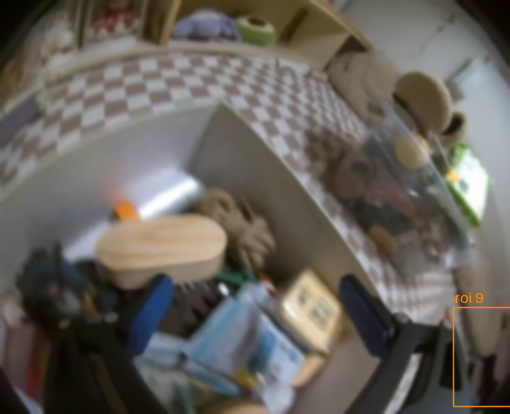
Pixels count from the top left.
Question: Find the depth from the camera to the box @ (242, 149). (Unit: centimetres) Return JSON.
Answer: {"estimate_cm": 15.1}

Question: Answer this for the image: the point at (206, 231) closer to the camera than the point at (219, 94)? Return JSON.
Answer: {"estimate": true}

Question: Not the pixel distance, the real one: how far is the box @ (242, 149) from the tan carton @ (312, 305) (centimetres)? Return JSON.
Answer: {"estimate_cm": 14.0}

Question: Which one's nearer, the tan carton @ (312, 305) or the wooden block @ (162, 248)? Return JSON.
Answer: {"estimate": "wooden block"}

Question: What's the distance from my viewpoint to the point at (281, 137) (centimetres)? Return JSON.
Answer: {"estimate_cm": 34.8}

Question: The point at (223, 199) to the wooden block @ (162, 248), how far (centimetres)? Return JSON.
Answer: {"estimate_cm": 6.0}

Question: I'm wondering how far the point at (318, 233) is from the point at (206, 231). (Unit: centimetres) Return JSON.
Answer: {"estimate_cm": 8.4}

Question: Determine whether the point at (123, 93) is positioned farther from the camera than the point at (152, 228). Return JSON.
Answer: {"estimate": true}

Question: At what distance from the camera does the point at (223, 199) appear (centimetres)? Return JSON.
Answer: {"estimate_cm": 15.1}

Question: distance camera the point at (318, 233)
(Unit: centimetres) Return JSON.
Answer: {"estimate_cm": 14.6}

